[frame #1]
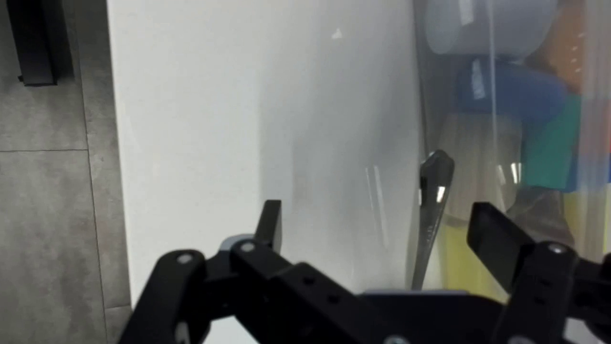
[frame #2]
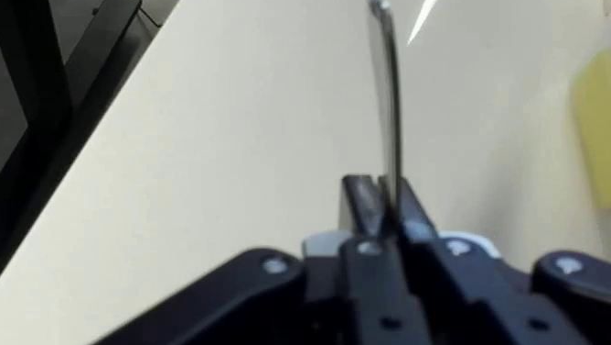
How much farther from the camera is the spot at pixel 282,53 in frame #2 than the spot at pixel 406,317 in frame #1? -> 19.7 centimetres
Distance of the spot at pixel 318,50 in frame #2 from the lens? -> 28.7 centimetres
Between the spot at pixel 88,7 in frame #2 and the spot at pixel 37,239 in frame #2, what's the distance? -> 113.1 centimetres
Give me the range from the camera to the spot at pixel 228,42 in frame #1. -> 17.3 centimetres
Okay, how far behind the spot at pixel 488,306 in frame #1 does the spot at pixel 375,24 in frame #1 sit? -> 10.4 centimetres
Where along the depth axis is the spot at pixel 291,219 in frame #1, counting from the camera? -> 20.4 centimetres
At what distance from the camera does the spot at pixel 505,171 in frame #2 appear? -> 28.2 centimetres
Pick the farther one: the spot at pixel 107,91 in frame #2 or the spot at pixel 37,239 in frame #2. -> the spot at pixel 107,91 in frame #2
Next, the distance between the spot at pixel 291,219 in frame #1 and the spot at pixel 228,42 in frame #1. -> 10.1 centimetres
